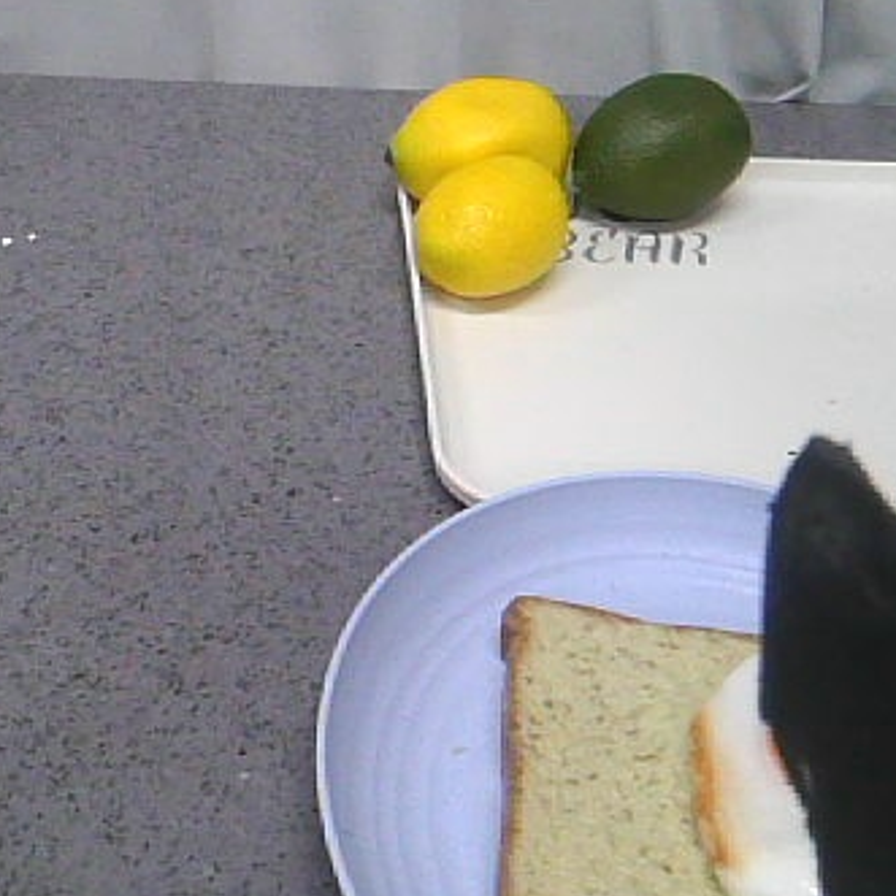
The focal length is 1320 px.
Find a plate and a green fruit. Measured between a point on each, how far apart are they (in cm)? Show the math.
Plate: pixel (667, 548), depth: about 42.5 cm
Green fruit: pixel (667, 142), depth: about 59.5 cm
Difference in the image plane: about 15.6 cm
Depth difference = 59.5 - 42.5 = 17.0 cm
Straight-line distance = sqrt(difference in the image plane^2 + depth difference^2) = sqrt(15.6^2 + 17.0^2) = 23.1 cm
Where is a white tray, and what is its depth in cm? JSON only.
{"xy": [889, 309], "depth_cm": 58.3}
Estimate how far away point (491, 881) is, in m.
0.34
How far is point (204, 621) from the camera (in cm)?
41.1
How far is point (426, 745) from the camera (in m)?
0.37
